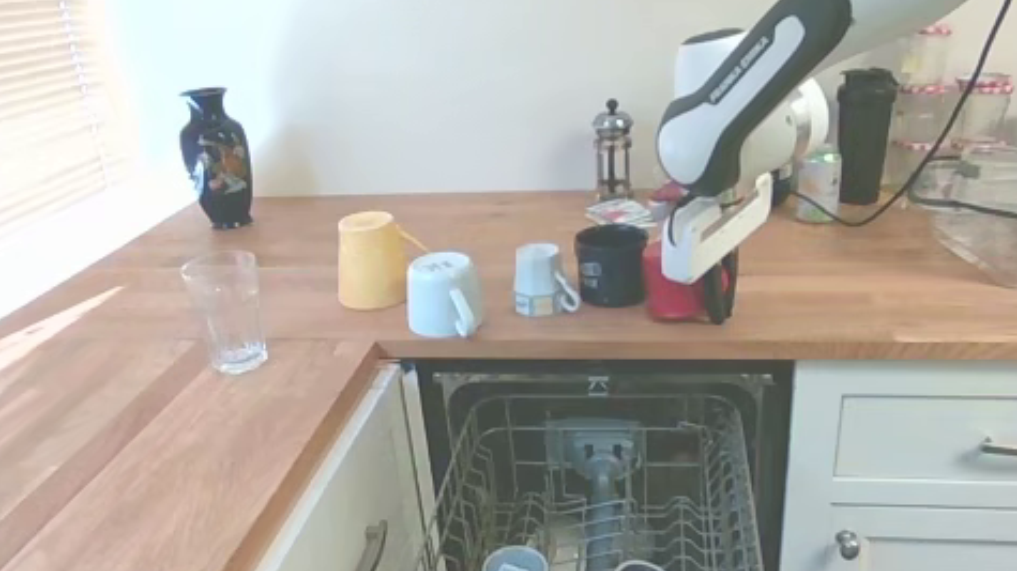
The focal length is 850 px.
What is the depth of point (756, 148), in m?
0.80
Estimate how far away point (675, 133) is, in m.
0.80
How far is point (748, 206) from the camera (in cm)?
101.3
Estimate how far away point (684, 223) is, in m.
0.92
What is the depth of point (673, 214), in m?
0.92
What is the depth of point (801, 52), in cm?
67.7
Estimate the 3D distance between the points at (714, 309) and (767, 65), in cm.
40.1
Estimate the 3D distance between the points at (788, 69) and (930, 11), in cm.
10.8
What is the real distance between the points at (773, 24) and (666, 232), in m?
0.28
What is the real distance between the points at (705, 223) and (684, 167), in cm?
15.1
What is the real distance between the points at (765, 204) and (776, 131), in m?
0.25
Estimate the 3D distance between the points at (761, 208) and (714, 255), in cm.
11.4
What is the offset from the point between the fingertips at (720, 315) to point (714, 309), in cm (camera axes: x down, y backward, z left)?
-0.8, 1.6, 1.2
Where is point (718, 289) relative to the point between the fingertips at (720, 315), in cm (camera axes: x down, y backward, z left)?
-3.2, 4.2, 1.3
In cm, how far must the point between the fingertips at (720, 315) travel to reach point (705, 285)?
5.5
